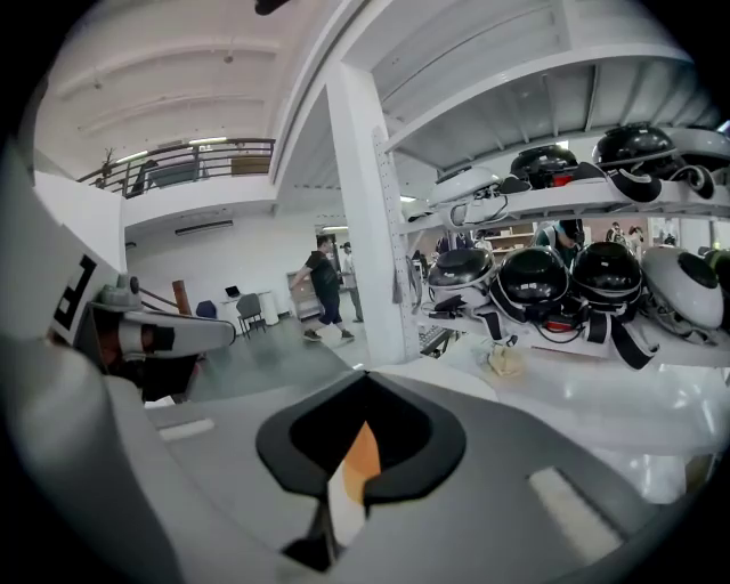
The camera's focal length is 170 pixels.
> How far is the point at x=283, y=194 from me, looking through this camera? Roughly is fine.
2.44 meters from the camera.
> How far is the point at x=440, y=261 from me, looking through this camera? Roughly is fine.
0.77 meters from the camera.
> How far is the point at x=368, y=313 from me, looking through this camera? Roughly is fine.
0.95 meters from the camera.
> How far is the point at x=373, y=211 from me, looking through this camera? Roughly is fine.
0.77 meters from the camera.
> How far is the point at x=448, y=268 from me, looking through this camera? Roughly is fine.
0.69 meters from the camera.
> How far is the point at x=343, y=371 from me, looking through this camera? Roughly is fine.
1.61 meters from the camera.
